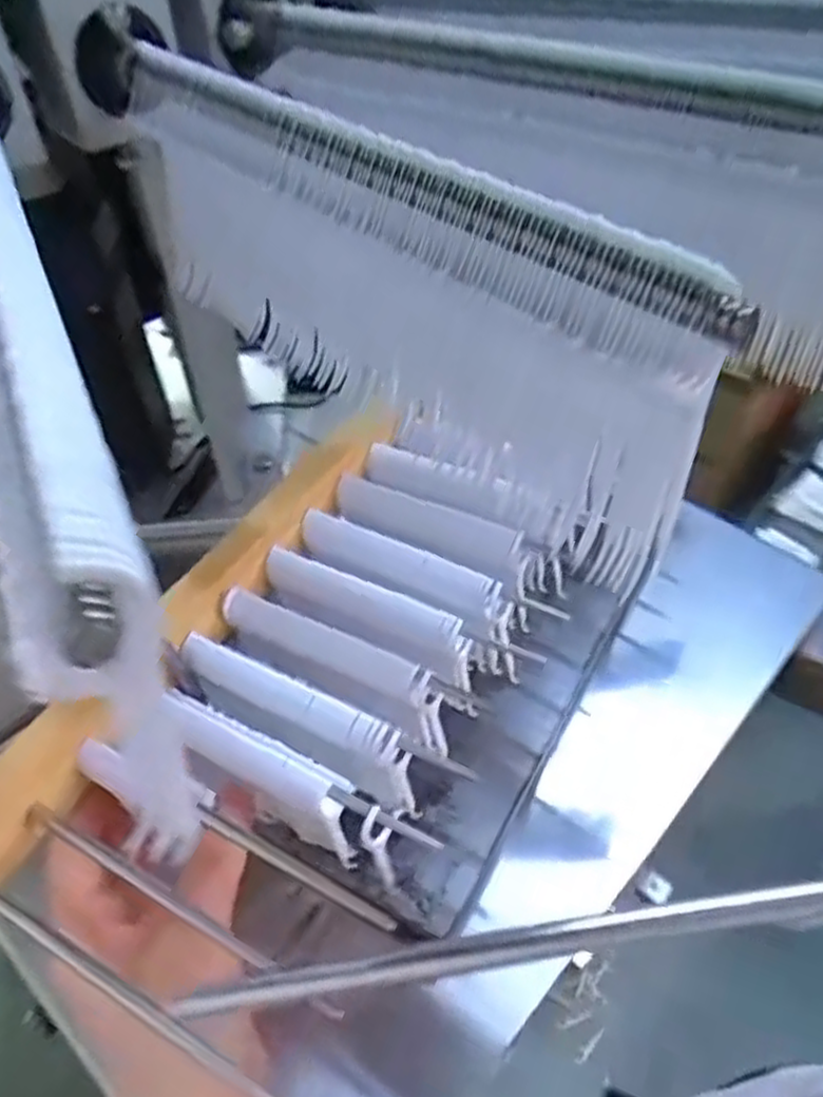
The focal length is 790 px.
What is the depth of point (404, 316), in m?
0.201
